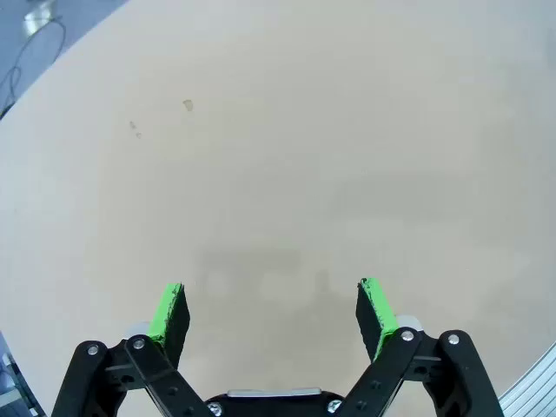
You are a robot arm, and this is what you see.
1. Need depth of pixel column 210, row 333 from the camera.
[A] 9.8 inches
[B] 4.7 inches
A
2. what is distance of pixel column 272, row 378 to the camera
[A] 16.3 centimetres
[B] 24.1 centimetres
B
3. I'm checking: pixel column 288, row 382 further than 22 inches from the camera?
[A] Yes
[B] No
B
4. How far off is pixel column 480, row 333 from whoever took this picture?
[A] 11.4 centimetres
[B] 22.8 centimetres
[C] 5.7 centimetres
B
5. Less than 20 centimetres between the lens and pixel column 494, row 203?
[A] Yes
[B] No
B
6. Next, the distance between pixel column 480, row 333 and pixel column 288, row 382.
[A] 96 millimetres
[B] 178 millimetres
B
